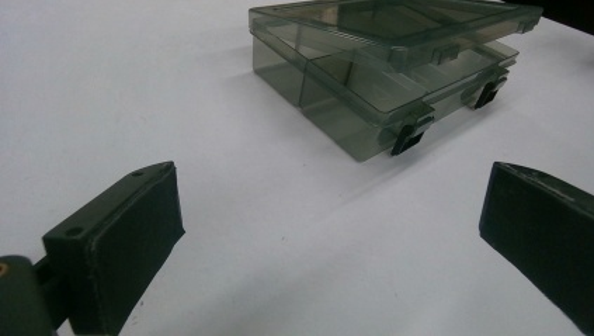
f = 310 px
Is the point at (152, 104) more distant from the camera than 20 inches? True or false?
False
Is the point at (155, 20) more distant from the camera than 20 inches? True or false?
False
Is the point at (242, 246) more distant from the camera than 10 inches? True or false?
False
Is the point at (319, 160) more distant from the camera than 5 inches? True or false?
True
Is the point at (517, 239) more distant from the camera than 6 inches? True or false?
False
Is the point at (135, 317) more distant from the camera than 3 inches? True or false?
True
